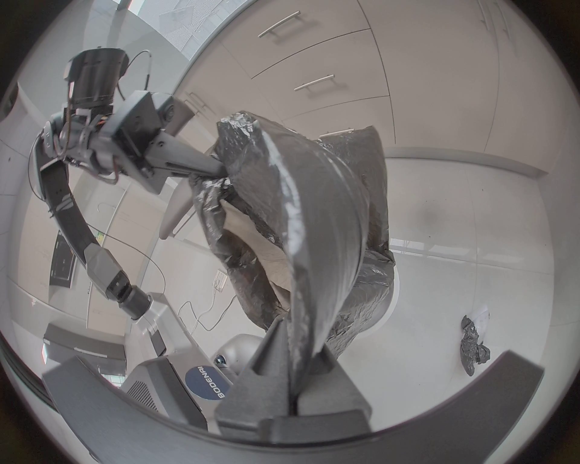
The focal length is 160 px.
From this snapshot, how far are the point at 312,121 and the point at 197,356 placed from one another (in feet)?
2.698

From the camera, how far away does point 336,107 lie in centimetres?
47.5

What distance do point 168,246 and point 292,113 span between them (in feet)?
6.422

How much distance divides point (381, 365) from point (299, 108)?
962mm

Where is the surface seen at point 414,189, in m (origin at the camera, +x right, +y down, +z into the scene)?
(0.502, -0.171, 0.523)

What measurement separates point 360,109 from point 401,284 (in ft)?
2.034

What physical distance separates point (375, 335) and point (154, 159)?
638mm

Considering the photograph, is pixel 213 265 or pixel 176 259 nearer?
pixel 213 265

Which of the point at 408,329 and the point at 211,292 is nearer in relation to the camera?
the point at 408,329

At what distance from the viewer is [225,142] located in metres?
0.117

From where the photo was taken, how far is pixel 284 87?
1.478 feet

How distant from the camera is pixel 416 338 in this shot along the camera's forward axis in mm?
340

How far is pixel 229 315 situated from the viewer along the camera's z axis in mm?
733

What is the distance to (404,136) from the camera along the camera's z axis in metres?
0.459

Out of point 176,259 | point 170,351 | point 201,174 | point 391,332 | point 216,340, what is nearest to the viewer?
point 201,174

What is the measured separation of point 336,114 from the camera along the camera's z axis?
0.501 meters

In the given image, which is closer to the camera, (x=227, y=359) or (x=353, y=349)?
(x=227, y=359)

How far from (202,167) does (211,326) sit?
96.6cm

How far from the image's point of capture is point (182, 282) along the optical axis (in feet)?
3.632

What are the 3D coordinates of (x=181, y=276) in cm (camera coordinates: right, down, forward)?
(-93.5, 38.4, 115.2)

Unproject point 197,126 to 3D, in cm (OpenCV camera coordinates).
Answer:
(-43.4, -49.2, 58.1)

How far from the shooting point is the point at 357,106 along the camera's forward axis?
438mm

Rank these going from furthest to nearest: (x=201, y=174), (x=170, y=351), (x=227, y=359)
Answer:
1. (x=227, y=359)
2. (x=170, y=351)
3. (x=201, y=174)
